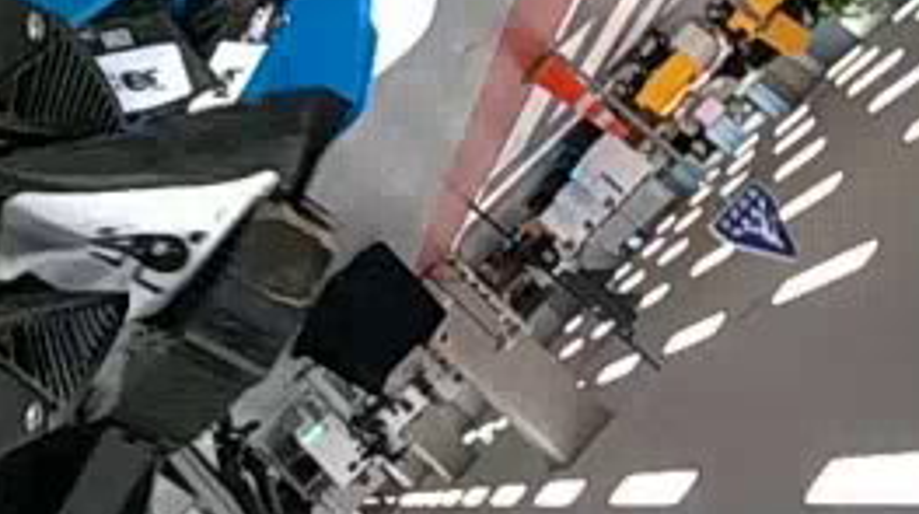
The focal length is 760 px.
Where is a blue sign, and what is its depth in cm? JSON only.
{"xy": [753, 222], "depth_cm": 424.6}
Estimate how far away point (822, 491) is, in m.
3.395
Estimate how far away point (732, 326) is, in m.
5.946
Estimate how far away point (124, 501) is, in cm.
22.6
